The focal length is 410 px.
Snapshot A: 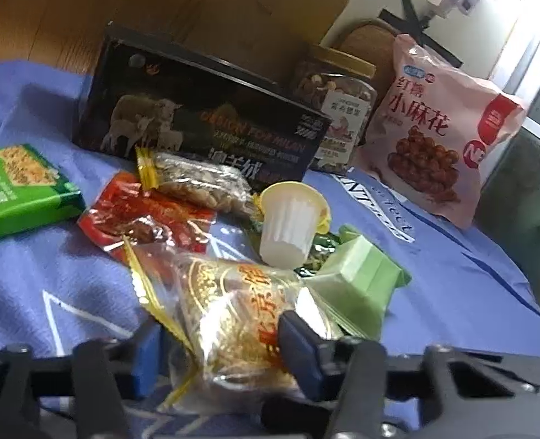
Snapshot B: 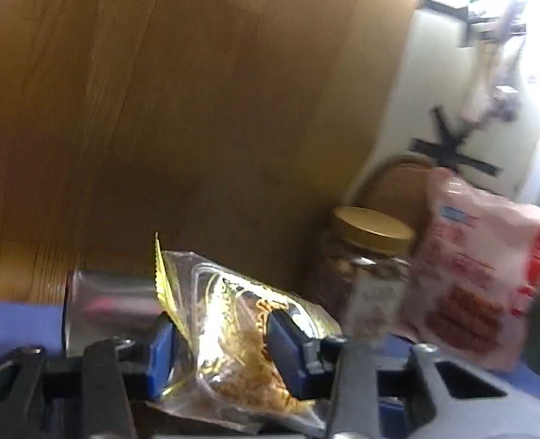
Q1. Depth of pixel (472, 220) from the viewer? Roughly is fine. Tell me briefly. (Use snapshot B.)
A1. 19 inches or so.

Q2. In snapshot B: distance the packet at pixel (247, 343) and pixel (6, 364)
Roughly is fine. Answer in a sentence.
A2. It's about 3 inches.

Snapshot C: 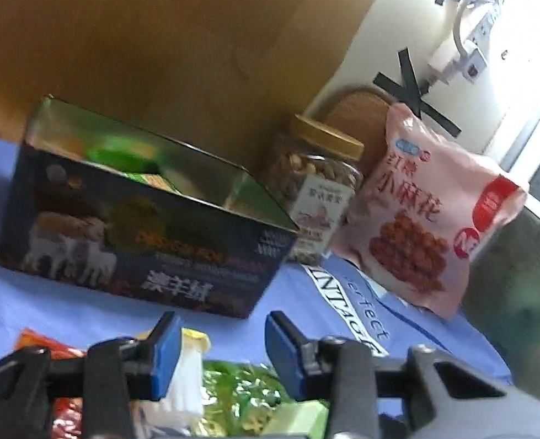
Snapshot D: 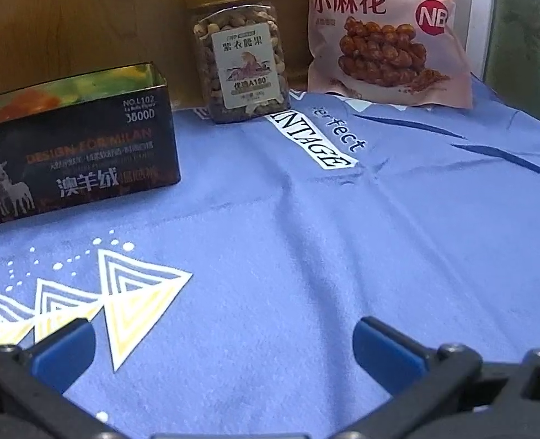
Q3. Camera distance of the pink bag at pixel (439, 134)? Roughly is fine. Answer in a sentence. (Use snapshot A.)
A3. The depth is 22 inches.

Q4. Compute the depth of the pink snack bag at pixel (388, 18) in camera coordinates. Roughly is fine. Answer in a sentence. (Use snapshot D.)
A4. Its depth is about 17 inches.

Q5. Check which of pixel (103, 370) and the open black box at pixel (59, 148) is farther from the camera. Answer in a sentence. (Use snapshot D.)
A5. My answer is the open black box at pixel (59, 148).

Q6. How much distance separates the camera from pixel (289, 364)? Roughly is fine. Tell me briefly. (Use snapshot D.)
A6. Around 8 inches.

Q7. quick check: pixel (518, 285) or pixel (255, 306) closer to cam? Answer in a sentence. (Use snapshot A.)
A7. It looks like pixel (255, 306) is nearer.

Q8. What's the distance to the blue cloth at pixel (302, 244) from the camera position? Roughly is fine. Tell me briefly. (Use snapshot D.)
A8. Looks like 10 inches.

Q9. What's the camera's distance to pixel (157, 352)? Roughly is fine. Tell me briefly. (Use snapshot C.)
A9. About 4 inches.

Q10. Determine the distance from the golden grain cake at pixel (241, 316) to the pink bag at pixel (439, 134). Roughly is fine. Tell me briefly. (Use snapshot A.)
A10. 20 inches or so.

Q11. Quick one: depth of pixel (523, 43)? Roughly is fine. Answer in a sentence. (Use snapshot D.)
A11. Pixel (523, 43) sits about 20 inches away.

